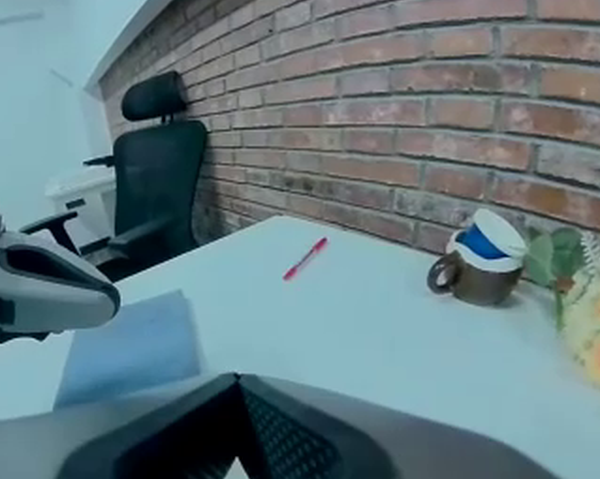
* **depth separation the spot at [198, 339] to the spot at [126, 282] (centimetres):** 10.8
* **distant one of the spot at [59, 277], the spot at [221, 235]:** spot at [221, 235]
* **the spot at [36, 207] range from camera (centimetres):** 164.9
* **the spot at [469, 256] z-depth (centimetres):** 32.0
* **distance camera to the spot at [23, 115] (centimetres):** 140.9
